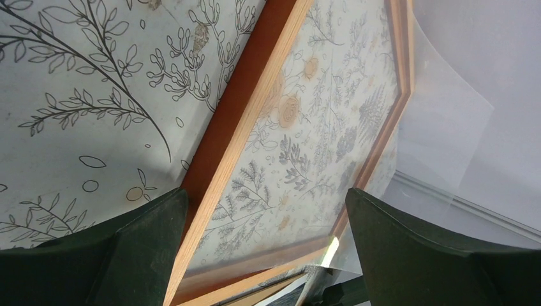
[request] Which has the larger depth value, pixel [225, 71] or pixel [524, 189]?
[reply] pixel [524, 189]
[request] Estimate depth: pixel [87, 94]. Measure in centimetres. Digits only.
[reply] 10.1
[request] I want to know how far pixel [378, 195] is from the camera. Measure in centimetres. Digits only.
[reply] 86.0
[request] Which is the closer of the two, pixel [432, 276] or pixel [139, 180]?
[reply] pixel [432, 276]
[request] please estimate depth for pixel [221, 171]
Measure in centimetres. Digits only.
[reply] 15.4
